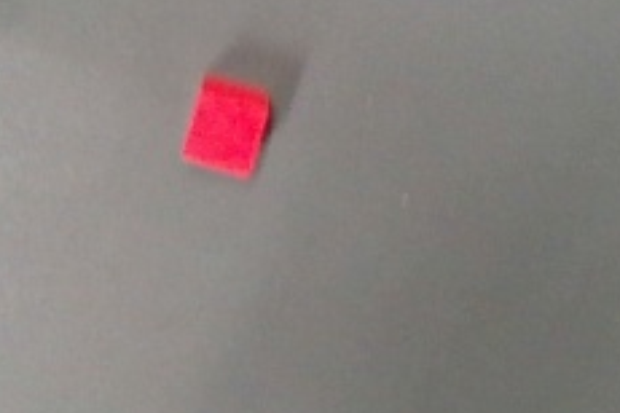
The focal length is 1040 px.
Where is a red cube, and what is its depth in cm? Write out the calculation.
Pixel: (232, 113)
Edges: (216, 169), (241, 84)
Size in pixels = √((241 − 216)² + (169 − 84)²) = 89 px
Physical size ≈ 4.3 cm
Distance = focal length × physical size / size in pixels = 1040 × 4.3 / 89 = 50.2 cm
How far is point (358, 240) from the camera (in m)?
0.566
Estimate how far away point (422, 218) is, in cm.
56.0
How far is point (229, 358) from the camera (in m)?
0.596
